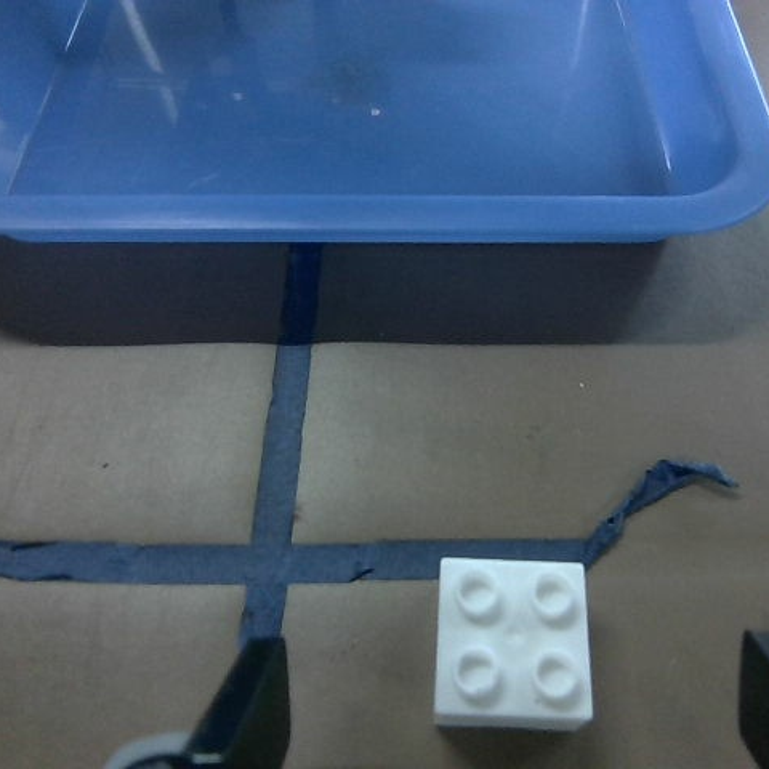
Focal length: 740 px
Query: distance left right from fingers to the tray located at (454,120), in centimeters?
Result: That's 1.3 centimeters left.
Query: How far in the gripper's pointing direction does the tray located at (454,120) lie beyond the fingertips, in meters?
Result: Roughly 0.121 meters.
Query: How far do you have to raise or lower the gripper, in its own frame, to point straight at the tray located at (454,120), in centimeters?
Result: Move 14.1 centimeters up.
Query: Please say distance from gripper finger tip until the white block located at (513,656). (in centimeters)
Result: My estimate: 0.5 centimeters.
